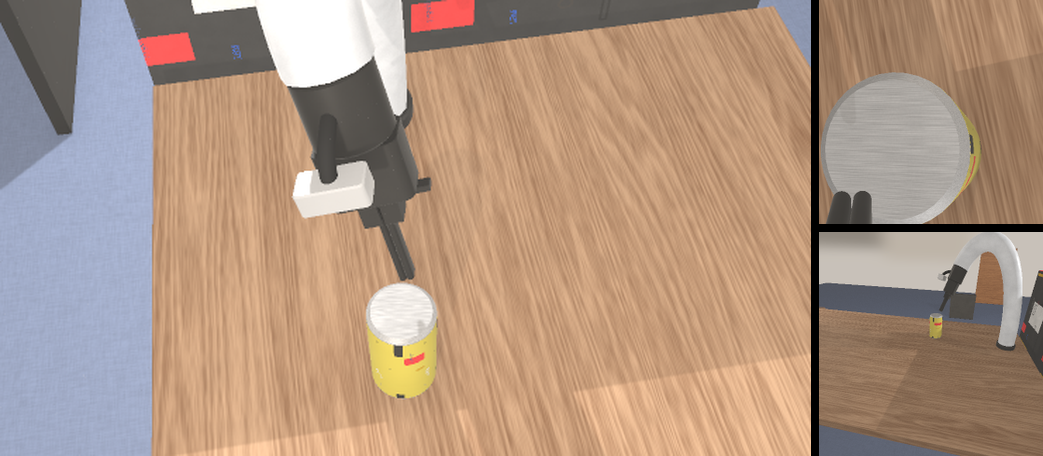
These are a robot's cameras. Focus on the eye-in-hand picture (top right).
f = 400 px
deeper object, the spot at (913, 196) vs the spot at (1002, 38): spot at (1002, 38)
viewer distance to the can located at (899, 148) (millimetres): 166
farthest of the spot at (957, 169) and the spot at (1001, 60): spot at (1001, 60)
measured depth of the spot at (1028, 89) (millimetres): 281
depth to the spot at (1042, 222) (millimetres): 272
